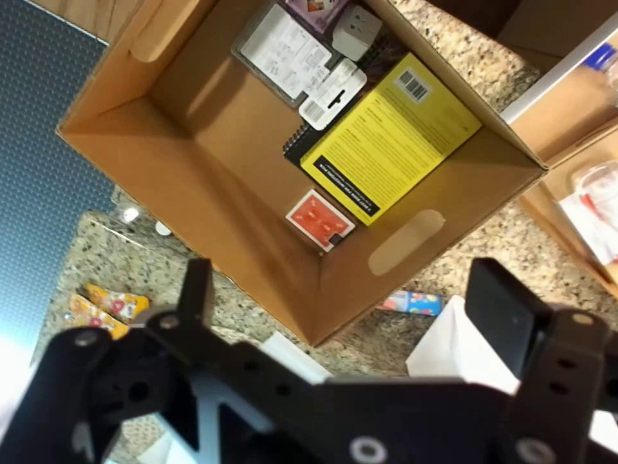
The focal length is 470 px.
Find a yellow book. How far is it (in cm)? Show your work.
Location: (393, 138)
Edges: (353, 105), (423, 178)
Size in the image = sqrt((423 - 353)^2 + (178 - 105)^2) = 101 px
Physical size ≈ 14.3 cm
Depth = focal length * physical size / size in the image = 470 * 14.3 / 101 = 66.5 cm
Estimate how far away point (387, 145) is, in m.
0.658
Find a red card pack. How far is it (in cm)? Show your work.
Location: (321, 220)
Edges: (297, 202), (341, 239)
Size in the image = sqrt((341 - 297)^2 + (239 - 202)^2) = 57 px
Physical size ≈ 9.2 cm
Depth = focal length * physical size / size in the image = 470 * 9.2 / 57 = 75.9 cm
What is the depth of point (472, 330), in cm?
67.7
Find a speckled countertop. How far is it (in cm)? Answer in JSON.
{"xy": [97, 257], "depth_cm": 74.2}
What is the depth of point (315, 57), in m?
0.644
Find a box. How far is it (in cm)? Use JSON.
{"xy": [238, 225], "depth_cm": 65.2}
